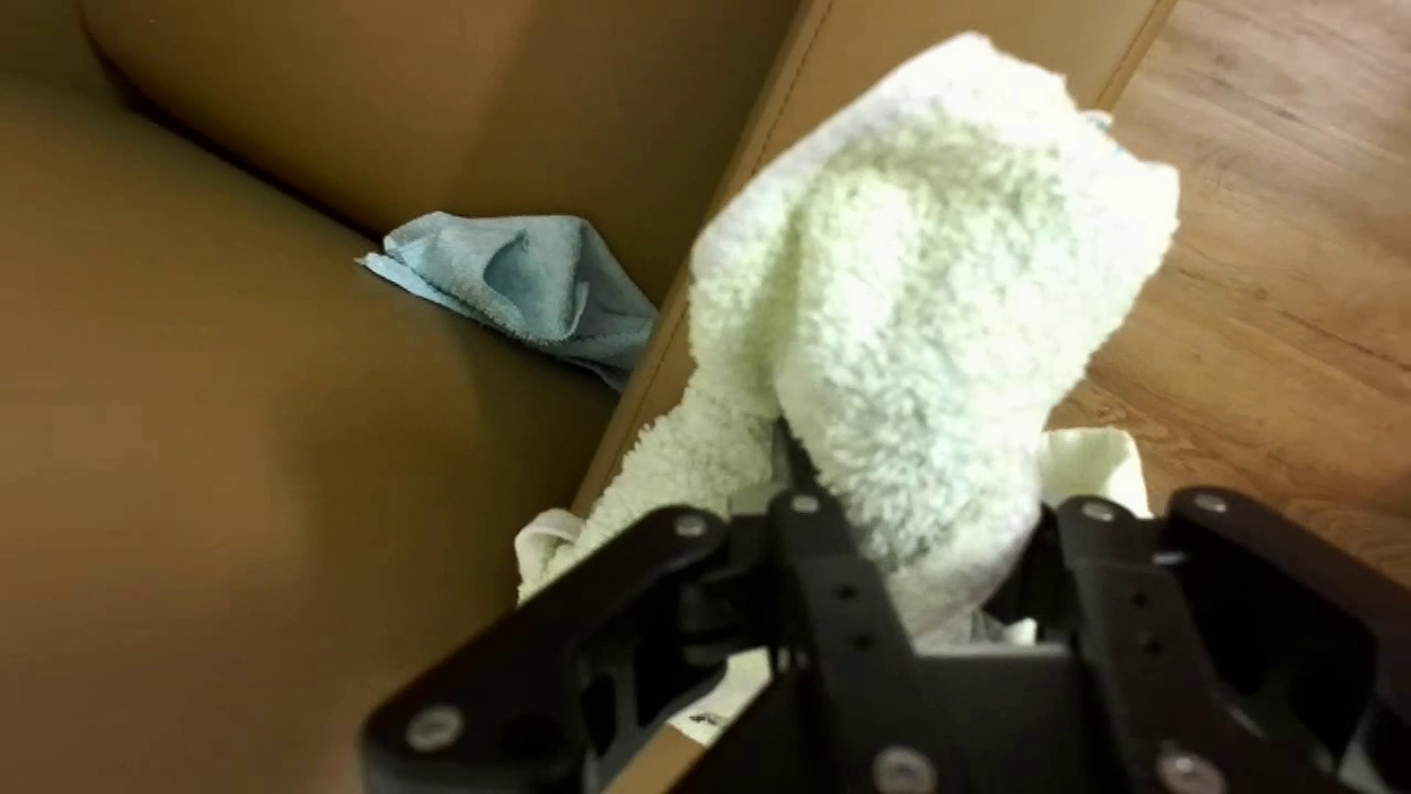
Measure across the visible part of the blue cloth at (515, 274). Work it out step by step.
Physical size ≈ 8.3 cm
Edges: (491, 326), (542, 217)
Apparent size = √((542 - 491)² + (326 - 217)²) = 120 px
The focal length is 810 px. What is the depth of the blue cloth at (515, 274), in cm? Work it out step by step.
Depth = focal length × physical size / apparent size = 810 × 8.3 / 120 = 56.0 cm
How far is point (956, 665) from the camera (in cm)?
9.5
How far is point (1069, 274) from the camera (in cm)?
12.5
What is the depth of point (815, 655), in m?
0.088
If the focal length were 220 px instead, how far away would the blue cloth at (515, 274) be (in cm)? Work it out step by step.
Depth = focal length × physical size / apparent size = 220 × 8.3 / 120 = 15.2 cm
